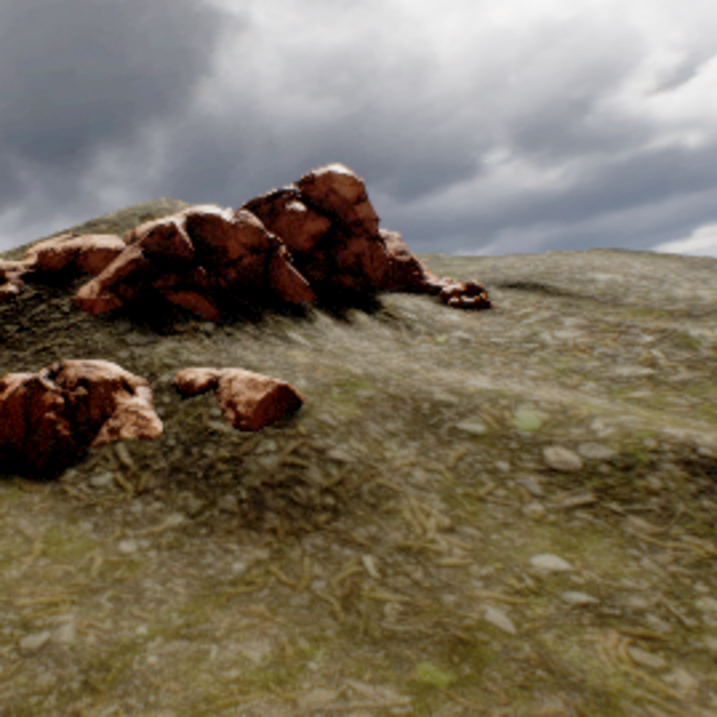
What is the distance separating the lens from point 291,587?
2470 centimetres

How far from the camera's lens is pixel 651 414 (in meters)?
37.3

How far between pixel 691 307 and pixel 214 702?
54223 mm

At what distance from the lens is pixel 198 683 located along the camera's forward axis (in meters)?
20.6

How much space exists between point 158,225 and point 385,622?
23.5 m

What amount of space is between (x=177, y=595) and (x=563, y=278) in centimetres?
5821

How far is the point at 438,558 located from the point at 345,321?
61.9 feet

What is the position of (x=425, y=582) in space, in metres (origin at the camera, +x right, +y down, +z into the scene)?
(1.59, 6.18, 25.28)

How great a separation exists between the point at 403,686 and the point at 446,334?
26585mm

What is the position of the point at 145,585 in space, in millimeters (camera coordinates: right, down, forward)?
(-6284, 6458, 24411)

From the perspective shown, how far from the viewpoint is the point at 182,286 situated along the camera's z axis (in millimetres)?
38943

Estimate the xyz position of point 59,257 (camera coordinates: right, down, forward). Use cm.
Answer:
(-1538, -517, 4131)

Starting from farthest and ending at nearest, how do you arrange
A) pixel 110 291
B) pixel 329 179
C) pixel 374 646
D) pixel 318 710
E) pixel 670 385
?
pixel 329 179 > pixel 670 385 > pixel 110 291 > pixel 374 646 > pixel 318 710

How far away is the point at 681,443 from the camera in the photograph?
108 ft

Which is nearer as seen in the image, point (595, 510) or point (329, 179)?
point (595, 510)

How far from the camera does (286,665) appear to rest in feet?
71.0

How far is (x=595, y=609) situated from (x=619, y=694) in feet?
10.7

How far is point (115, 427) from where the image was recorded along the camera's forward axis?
31.3 meters

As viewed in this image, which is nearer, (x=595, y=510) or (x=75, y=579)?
(x=75, y=579)

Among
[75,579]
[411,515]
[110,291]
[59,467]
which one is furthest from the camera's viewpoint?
[110,291]

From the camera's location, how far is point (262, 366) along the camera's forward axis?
35161 mm

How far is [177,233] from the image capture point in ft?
130

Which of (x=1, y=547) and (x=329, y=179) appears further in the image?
(x=329, y=179)
